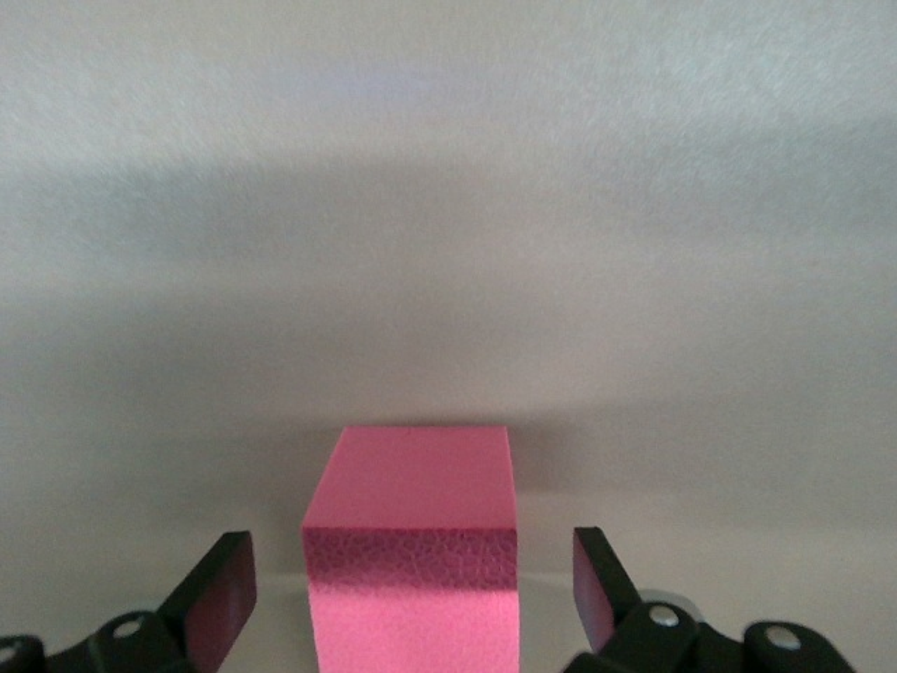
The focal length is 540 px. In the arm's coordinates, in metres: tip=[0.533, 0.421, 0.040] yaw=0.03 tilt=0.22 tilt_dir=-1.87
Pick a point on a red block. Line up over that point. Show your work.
Red block: pixel (409, 541)
Spot straight below the gripper: (416, 536)
Error right in the image: about 0.001 m
Error up in the image: about 0.015 m
Image right, in the arm's axes = (cos(yaw), sin(yaw)) = (cos(0.03), sin(0.03)) = (1.000, 0.030)
Image up, in the arm's axes = (-sin(yaw), cos(yaw)) = (-0.030, 1.000)
Move = error right * image right + error up * image up = 0.001 * (1.000, 0.030) + 0.015 * (-0.030, 1.000) = (0.001, 0.015) m
New position = tip + move = (0.533, 0.421) + (0.001, 0.015) = (0.534, 0.436) m
Length of the move = sqrt(0.001^2 + 0.015^2) = 0.015 m
Lined up to begin with (within 0.02 m)? 0.015 < 0.02, so yes
